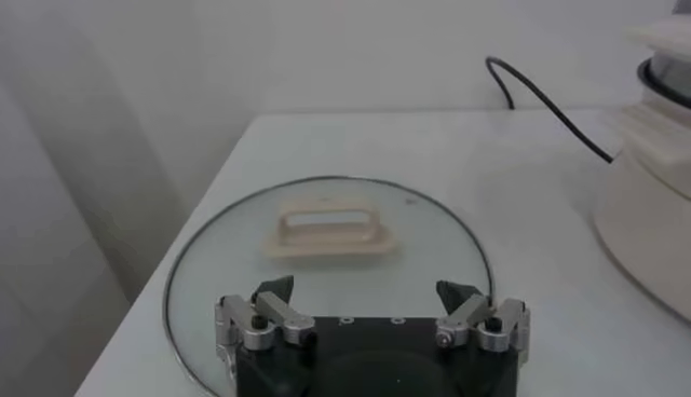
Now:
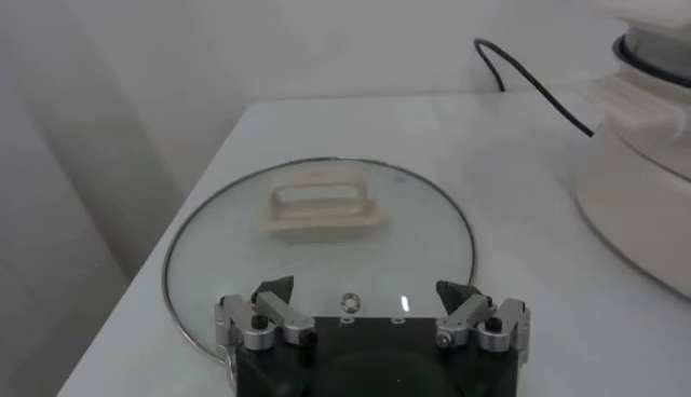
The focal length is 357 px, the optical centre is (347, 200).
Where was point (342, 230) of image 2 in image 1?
[352, 255]
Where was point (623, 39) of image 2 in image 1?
[648, 65]
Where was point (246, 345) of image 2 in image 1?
on the gripper
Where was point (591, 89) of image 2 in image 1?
[616, 117]
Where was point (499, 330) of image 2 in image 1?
on the gripper
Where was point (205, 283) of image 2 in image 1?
[209, 311]
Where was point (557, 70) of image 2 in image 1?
[568, 89]
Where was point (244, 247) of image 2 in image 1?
[250, 272]
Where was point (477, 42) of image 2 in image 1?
[489, 60]
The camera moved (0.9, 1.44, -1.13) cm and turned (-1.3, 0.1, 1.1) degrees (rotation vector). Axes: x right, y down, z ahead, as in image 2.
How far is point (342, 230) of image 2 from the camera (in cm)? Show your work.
In image 1: (352, 255)
Lens distortion: small
With the camera's turn undone = (352, 255) rotated by (1.3, -0.1, -1.1) degrees = (352, 247)
Disparity in y = 247 - 230 = 17 px
Pixels from centre = 247 - 200 = 47 px
Depth = (focal length · move down - pixels from centre · move ahead) / disparity = (357 · 1.44 - 47 · (-1.13)) / 17 = (514.08 - (-53.11)) / 17 = 567.19 / 17 = 33.4 cm
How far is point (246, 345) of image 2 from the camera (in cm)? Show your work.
In image 1: it moves with the camera, so can't triangulate
Depth ≈ 14.7 cm
